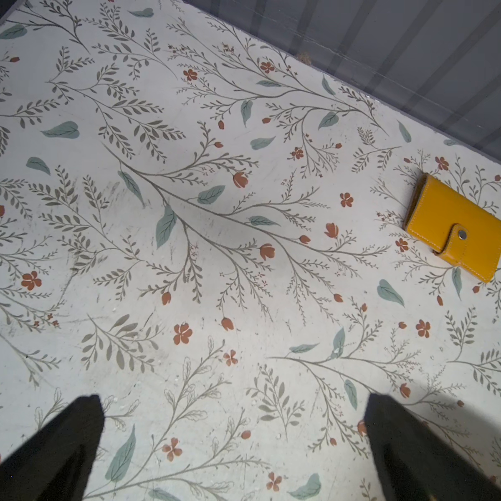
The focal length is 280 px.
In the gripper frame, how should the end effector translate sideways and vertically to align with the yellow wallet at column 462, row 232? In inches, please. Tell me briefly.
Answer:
Move 9.6 in to the right and 1.2 in down.
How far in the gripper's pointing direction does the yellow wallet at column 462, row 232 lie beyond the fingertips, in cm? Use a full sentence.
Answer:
The forward distance from the fingertips along the tool axis to the yellow wallet at column 462, row 232 is 20.8 cm.
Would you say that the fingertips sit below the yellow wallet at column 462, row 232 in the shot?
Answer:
Yes.
